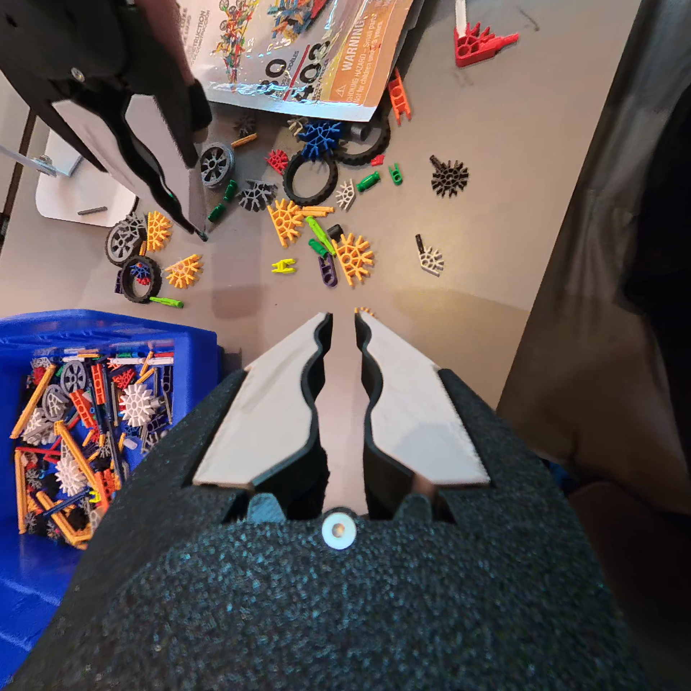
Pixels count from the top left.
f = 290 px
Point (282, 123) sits 0.239 m from the camera.
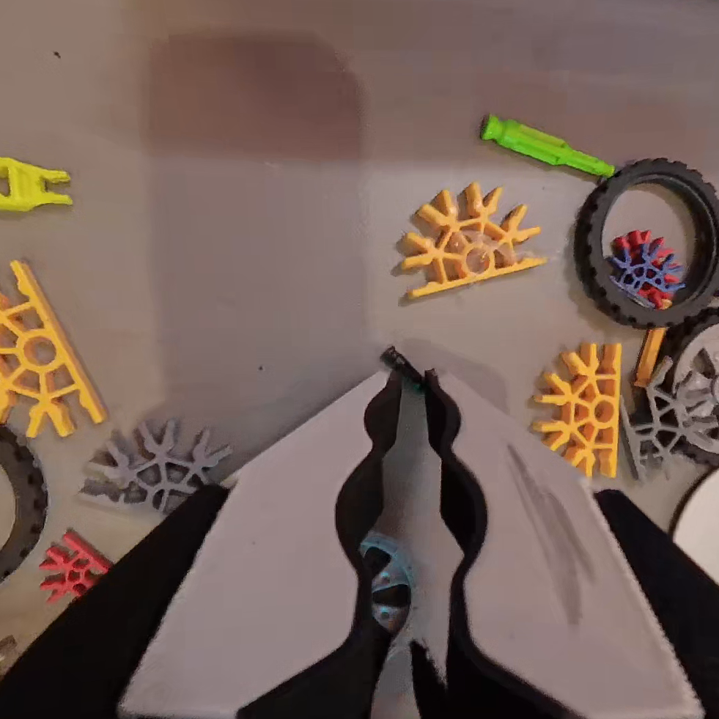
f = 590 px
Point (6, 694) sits 0.064 m from the camera.
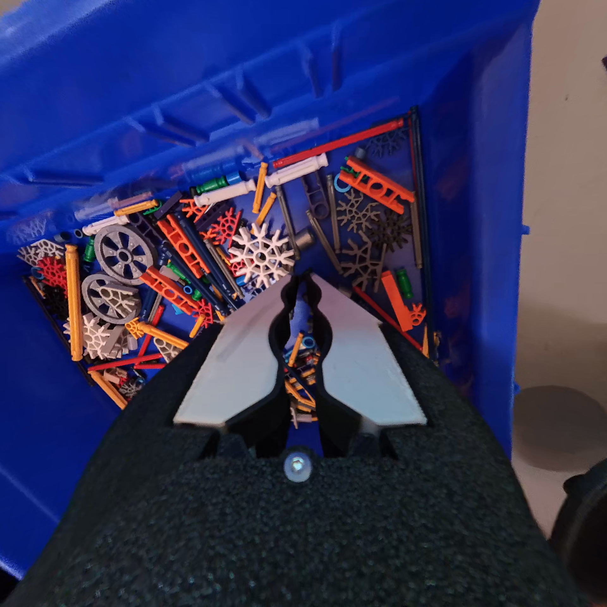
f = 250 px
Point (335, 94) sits 0.082 m from the camera.
